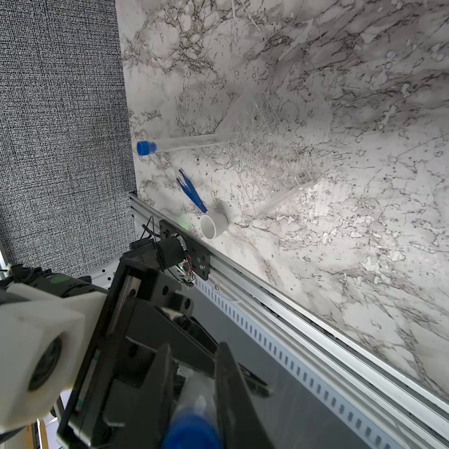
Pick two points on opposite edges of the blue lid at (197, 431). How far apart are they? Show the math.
Physical span: about 1.2 cm
Edges: (168, 431), (216, 431)
Span in the image = 216 - 168 = 48 px
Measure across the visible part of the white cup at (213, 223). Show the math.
Physical span: about 5.1 cm
Edges: (201, 230), (226, 217)
Span in the image = sqrt((226 - 201)^2 + (230 - 217)^2) = 28 px
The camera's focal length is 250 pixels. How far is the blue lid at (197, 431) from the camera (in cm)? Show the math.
Distance = focal length * physical span / span in the image = 250 * 1.2 / 48 = 6.2 cm
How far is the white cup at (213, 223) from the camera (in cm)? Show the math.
Distance = focal length * physical span / span in the image = 250 * 5.1 / 28 = 45.5 cm
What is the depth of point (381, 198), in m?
0.244
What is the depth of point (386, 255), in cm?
25.3
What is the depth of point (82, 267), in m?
0.813
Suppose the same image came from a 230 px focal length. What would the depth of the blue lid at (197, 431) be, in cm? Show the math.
Distance = focal length * physical span / span in the image = 230 * 1.2 / 48 = 5.8 cm
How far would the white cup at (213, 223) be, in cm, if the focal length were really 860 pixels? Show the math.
Distance = focal length * physical span / span in the image = 860 * 5.1 / 28 = 156.6 cm
